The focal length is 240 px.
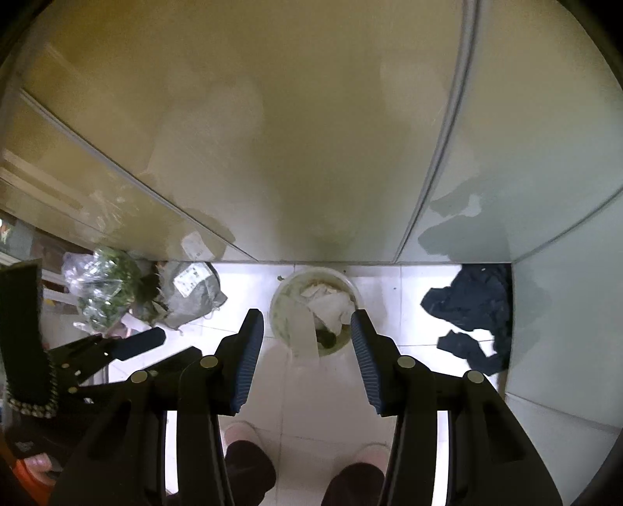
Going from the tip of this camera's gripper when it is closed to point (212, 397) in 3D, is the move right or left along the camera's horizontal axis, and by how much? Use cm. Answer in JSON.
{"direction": "left", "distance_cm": 3.2}

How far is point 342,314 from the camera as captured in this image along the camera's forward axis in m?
0.53

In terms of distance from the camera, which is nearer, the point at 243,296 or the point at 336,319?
the point at 336,319

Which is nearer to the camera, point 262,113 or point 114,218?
point 262,113

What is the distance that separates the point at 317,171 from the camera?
0.21m

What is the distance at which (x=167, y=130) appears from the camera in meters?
0.14

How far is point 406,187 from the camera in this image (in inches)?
8.57

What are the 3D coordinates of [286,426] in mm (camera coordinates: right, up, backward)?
(-51, -475, -548)

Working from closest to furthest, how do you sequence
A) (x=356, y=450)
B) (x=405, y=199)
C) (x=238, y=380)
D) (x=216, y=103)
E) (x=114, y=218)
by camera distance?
(x=238, y=380) → (x=216, y=103) → (x=405, y=199) → (x=114, y=218) → (x=356, y=450)

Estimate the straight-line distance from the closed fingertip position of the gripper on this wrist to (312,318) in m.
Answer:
0.42

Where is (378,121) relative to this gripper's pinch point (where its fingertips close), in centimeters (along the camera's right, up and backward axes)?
(4.9, 12.8, -0.7)

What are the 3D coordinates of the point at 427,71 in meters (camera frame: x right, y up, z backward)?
(0.067, 0.101, -0.088)

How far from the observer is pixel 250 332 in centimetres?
10.3

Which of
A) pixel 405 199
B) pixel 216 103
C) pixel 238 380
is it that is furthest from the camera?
pixel 405 199

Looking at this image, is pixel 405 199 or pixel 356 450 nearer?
pixel 405 199

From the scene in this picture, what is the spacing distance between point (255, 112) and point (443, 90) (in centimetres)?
12.1

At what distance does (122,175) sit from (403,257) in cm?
52.9

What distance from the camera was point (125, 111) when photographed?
0.11 m

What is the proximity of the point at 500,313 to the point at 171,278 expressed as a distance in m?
0.97

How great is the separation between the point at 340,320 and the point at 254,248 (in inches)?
9.94

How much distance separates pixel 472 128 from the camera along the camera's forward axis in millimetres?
119

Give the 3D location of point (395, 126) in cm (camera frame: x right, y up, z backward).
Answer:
(6.3, 9.0, -13.8)

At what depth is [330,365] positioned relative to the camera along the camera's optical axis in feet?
1.87

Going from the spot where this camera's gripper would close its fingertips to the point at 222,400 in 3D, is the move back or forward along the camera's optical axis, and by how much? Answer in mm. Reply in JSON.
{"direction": "back", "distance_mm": 65}

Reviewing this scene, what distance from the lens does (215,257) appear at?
63.2 cm

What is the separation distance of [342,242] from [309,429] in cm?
51.5

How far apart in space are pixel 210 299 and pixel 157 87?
2.104 feet
